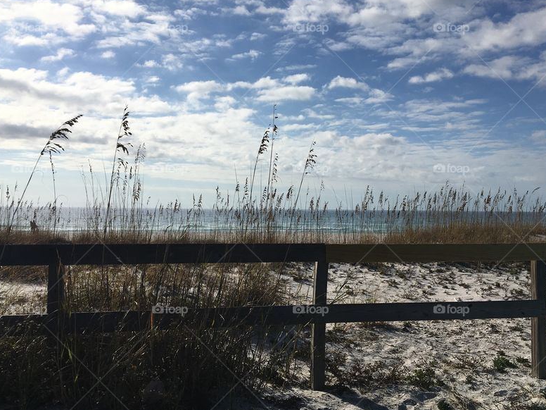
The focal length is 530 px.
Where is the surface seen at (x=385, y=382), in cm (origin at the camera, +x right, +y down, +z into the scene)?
(108, 170, 496)

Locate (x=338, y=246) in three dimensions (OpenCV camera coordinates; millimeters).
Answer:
(603, 388, 4844)

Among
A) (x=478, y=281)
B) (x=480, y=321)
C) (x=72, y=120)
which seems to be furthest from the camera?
(x=478, y=281)

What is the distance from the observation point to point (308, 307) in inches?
180

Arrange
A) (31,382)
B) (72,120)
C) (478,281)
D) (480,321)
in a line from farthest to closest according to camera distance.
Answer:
1. (478,281)
2. (480,321)
3. (72,120)
4. (31,382)

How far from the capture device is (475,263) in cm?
1017

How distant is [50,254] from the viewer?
14.1ft

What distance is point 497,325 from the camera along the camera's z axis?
22.9 ft

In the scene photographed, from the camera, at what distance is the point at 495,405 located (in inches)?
175

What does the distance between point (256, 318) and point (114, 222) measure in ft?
13.6

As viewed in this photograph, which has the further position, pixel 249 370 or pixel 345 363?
pixel 345 363

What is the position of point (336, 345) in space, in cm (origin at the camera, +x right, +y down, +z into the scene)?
(73, 160, 596)

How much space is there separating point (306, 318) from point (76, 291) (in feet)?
6.59

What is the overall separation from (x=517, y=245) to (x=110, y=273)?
445cm

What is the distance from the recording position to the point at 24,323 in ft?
13.8

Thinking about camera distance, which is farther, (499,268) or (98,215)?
(499,268)

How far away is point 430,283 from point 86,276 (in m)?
5.75

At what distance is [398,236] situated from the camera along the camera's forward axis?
11.4 meters

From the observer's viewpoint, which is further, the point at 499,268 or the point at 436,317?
the point at 499,268

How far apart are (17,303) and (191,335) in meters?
2.45

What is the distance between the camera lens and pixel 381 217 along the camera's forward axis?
12400 mm

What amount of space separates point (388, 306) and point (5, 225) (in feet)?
27.8

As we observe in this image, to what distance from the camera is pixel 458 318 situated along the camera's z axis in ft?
15.6
